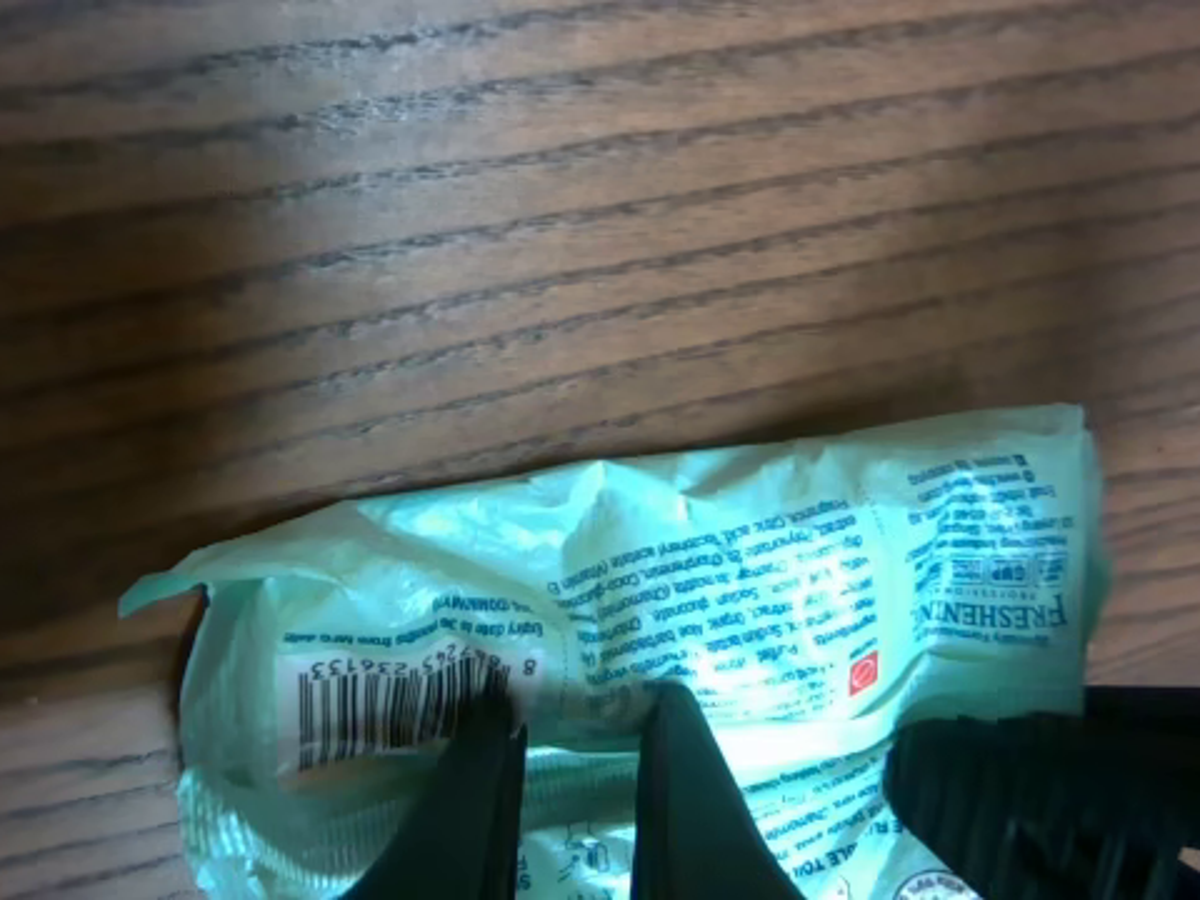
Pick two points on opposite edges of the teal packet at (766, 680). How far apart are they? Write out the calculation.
Real span: about 11.3 cm
Edge pixels: (182, 756), (1085, 639)
Span in pixels = sqrt((1085 - 182)^2 + (756 - 639)^2) = 911 px
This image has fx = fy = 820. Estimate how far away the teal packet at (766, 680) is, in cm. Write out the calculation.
Depth = focal length * real span / span in pixels = 820 * 11.3 / 911 = 10.2 cm
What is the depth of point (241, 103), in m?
0.084
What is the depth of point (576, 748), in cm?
9.7
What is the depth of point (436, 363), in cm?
9.8
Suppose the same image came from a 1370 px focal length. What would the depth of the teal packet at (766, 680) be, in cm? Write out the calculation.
Depth = focal length * real span / span in pixels = 1370 * 11.3 / 911 = 17.0 cm
